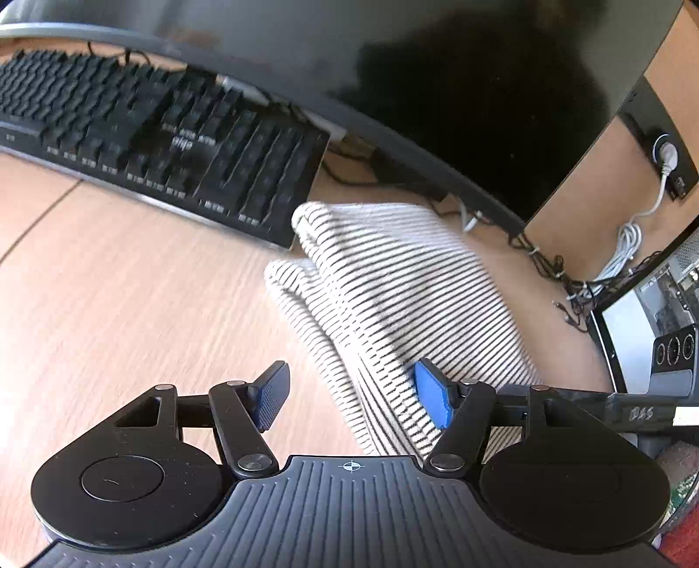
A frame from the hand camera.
Q1. Point to a wooden desk, then give the depth in millimetres.
A1. (109, 306), 158 mm

Q2. How far is the dark monitor @ (437, 88) from me, looking through this camera?
A2. 218 mm.

Q3. Please report the distance between the lens and the black keyboard @ (153, 131).
A3. 214 mm.

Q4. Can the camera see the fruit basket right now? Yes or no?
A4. No.

